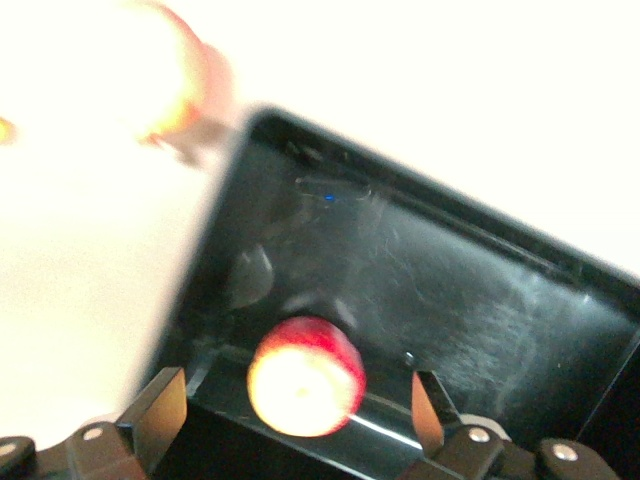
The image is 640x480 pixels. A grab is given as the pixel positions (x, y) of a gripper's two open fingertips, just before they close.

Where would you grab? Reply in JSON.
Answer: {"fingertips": [[242, 357], [373, 384]]}

